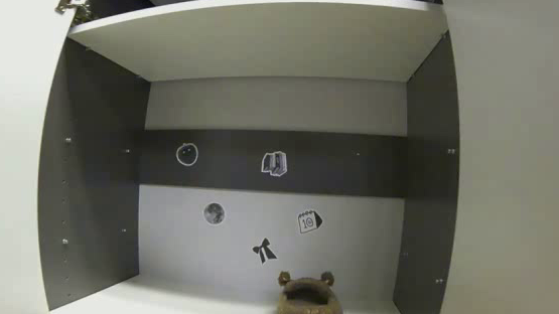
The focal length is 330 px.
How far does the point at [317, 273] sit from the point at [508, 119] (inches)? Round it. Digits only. 17
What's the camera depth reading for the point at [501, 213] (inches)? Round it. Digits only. 7
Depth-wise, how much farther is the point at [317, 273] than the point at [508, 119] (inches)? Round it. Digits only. 13
